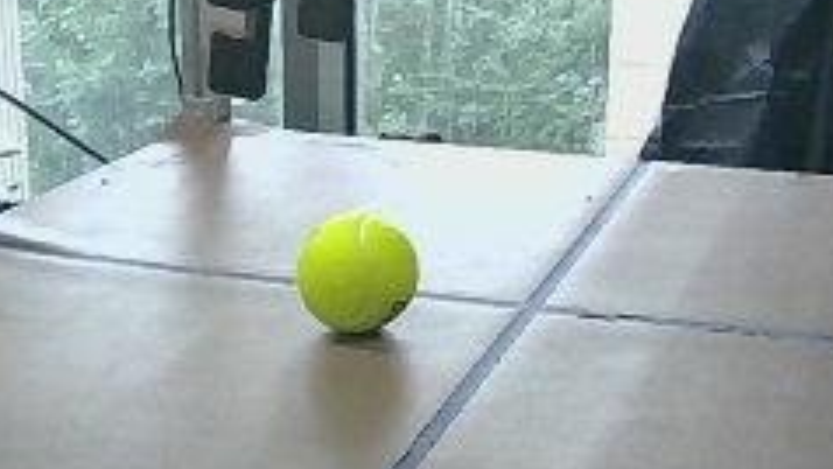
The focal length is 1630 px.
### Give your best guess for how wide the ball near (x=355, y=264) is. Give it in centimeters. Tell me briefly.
The span of the ball near (x=355, y=264) from edge to edge is 6.7 centimeters.

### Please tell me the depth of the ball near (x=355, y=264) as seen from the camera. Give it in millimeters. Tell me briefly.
From the lens, the ball near (x=355, y=264) is about 881 millimeters away.

